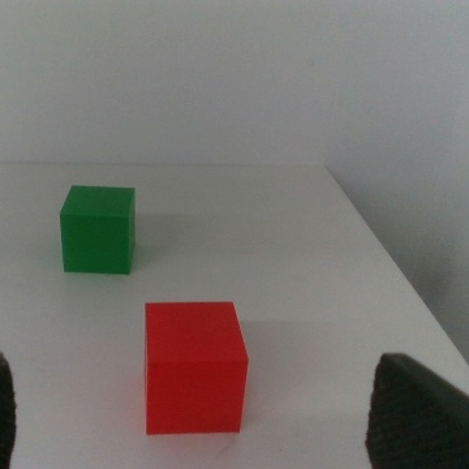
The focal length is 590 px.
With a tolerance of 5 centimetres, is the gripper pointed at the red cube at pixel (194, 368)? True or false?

False

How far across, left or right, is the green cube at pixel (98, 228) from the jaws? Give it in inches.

Around 2.1 inches to the left.

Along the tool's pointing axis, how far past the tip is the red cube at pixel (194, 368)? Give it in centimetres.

It's 14.7 centimetres.

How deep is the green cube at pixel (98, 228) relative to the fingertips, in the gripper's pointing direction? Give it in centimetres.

Roughly 30.3 centimetres.

